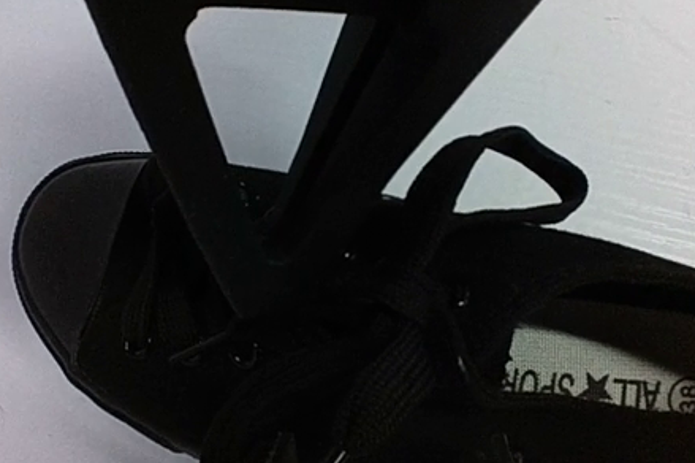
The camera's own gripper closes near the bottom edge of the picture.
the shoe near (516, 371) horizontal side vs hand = right
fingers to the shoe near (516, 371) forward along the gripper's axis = 4.0 cm
